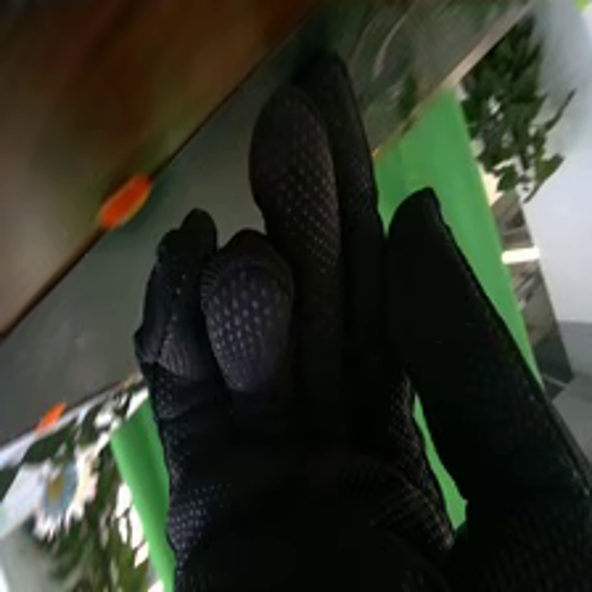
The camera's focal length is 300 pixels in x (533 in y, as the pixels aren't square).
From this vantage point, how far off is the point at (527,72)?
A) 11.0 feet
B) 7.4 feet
B) 7.4 feet
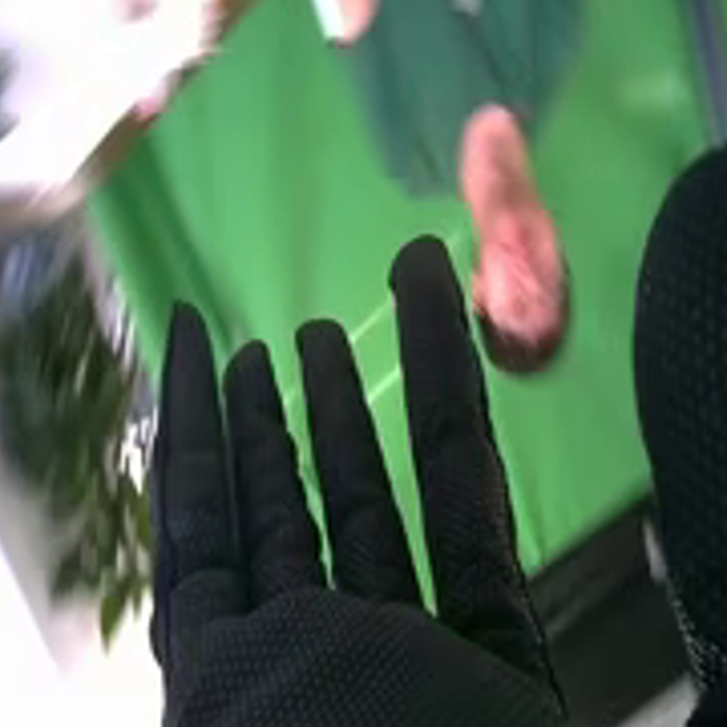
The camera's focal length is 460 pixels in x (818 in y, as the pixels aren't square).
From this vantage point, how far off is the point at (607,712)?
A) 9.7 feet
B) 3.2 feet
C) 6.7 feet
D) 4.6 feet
C) 6.7 feet
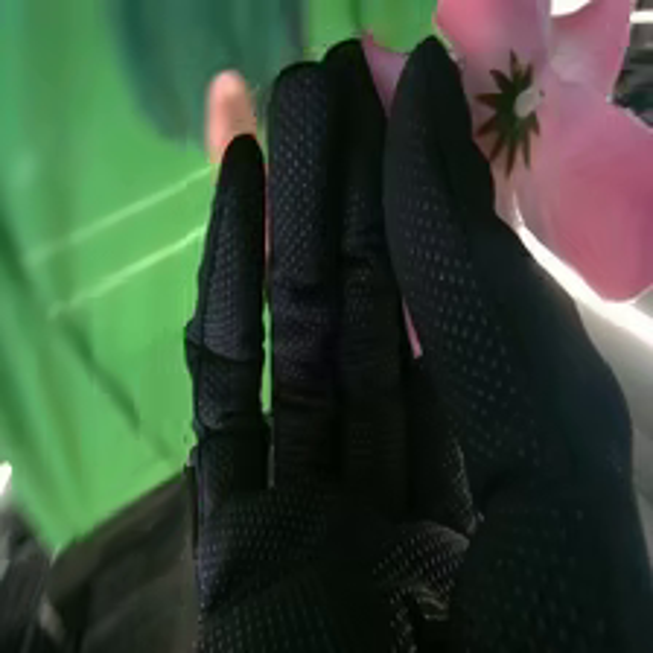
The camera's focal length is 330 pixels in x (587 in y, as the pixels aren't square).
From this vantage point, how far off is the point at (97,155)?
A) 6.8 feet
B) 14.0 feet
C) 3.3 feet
C) 3.3 feet
